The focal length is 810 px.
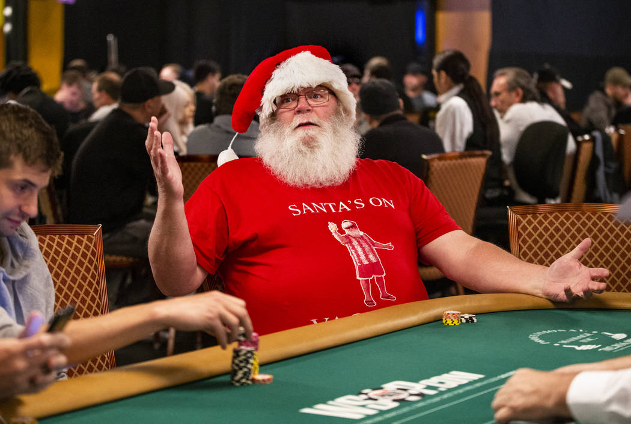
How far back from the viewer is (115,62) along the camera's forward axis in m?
15.9

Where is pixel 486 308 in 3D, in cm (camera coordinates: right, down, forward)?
(48, 27, 229)

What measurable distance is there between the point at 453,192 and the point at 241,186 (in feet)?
6.55

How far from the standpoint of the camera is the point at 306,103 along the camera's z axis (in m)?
2.84

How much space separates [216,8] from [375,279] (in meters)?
15.2

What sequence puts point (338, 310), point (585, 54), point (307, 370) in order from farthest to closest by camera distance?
point (585, 54) → point (338, 310) → point (307, 370)

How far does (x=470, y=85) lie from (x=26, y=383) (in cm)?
540

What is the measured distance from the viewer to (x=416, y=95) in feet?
35.4

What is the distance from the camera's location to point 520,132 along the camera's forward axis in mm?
6059

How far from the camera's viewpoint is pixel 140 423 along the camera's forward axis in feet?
4.52

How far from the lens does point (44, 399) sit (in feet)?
4.61

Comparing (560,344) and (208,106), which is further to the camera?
(208,106)

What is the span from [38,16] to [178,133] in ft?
31.7

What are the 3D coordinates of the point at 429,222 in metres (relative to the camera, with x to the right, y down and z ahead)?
(0.39, 0.04, 2.74)

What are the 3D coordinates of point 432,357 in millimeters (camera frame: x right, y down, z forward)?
(263, 325, 1808)

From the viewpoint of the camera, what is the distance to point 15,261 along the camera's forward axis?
1621 mm

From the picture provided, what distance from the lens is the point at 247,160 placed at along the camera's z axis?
279cm

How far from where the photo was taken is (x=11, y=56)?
14148mm

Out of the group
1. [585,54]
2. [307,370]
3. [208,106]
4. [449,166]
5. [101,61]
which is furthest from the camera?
[101,61]

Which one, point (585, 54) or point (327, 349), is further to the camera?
point (585, 54)

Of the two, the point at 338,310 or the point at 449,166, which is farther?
the point at 449,166

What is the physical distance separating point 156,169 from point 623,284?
1.74 metres

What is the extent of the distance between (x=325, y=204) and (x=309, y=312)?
1.24ft
